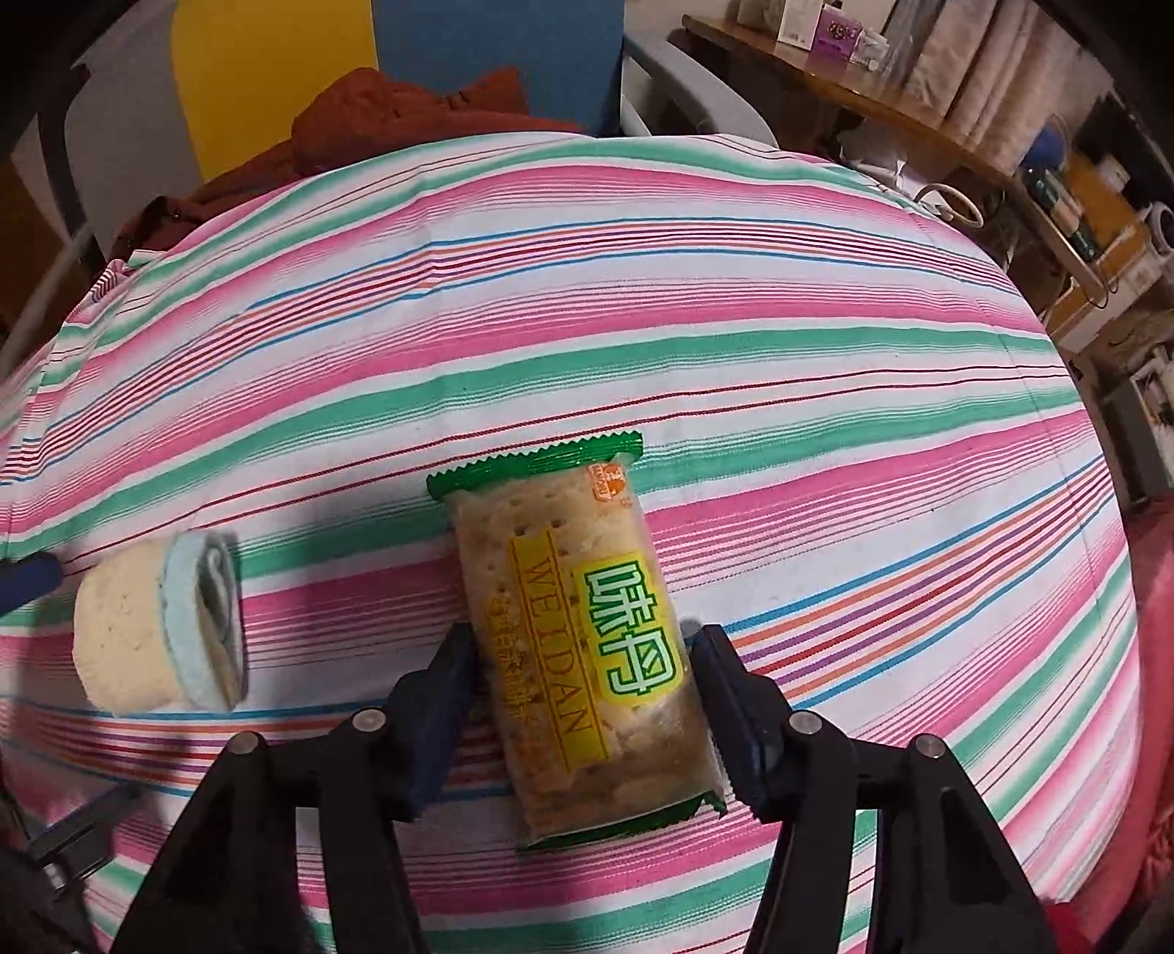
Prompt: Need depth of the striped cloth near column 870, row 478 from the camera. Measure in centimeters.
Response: That's 15 cm.

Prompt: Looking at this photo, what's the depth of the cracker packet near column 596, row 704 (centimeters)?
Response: That's 10 cm.

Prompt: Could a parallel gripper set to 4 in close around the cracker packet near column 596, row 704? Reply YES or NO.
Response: YES

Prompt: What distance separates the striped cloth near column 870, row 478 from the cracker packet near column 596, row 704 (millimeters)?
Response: Straight line: 132 mm.

